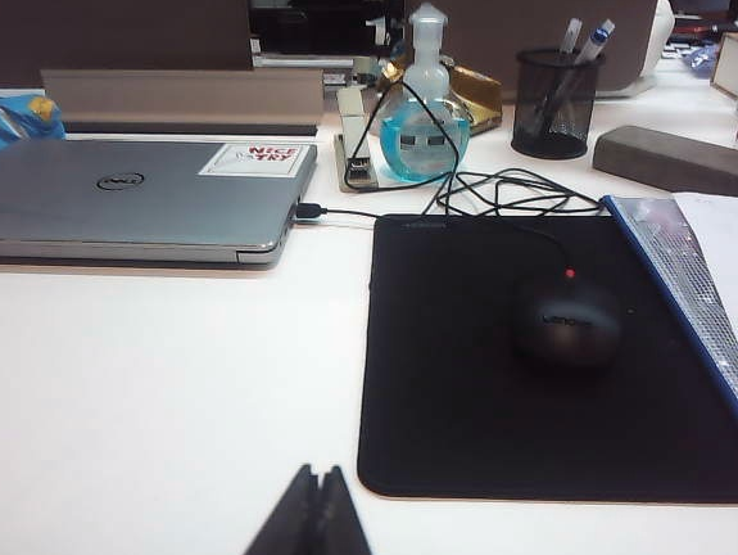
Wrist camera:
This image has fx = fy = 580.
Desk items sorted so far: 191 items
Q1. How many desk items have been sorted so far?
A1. 191 items

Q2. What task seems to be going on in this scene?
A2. Possibly reaching for desk items

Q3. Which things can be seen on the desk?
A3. Laptop, mouse, mouse pad, pump bottle, stapler, pen holder, cables

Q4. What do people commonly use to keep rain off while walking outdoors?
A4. An umbrella

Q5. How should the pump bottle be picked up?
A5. Grip it gently around its body, keeping it upright and avoiding pressing the pump.

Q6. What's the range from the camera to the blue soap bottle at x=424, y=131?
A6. About 0.551 m.

